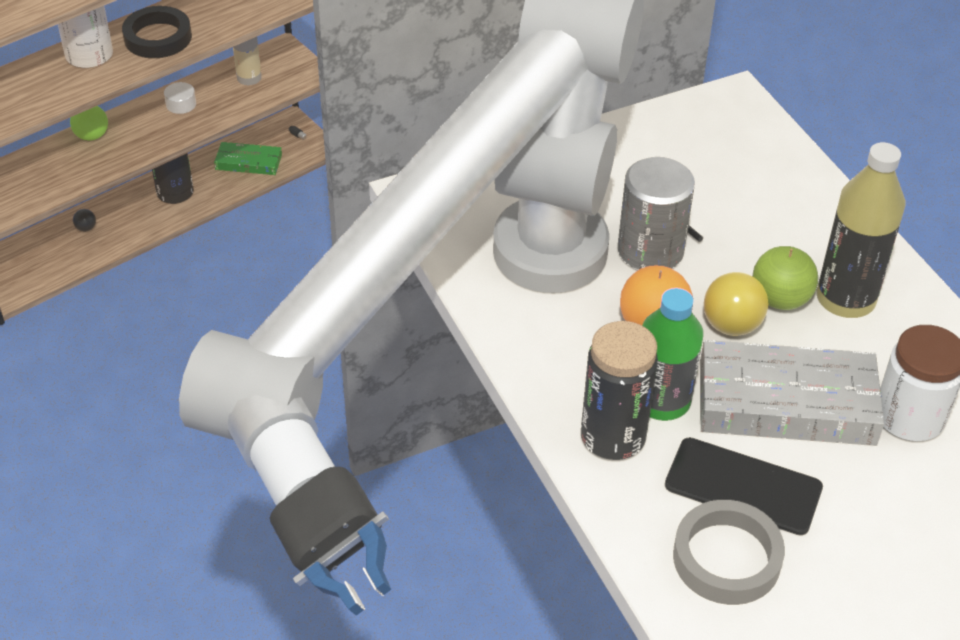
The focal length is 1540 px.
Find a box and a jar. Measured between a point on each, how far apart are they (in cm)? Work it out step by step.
Box: pixel (790, 393), depth ≈ 152.7 cm
Jar: pixel (618, 390), depth ≈ 143.0 cm
Offset in the image plane ≈ 17.9 cm
Depth offset = 152.7 - 143.0 = 9.7 cm
Straight-line distance = √(offset in the image plane² + depth offset²) = √(17.9² + 9.7²) = 20.4 cm
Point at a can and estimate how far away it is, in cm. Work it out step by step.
Position in the image: (655, 213)
Opposite edges: (650, 265), (662, 157)
Span in pixels = √((662 - 650)² + (265 - 157)²) = 109 px
Real span ≈ 11.7 cm
Distance from the camera = focal length · real span / span in pixels = 1540 · 11.7 / 109 = 165.3 cm
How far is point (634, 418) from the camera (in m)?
1.464
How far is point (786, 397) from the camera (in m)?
1.524
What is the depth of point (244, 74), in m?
2.677
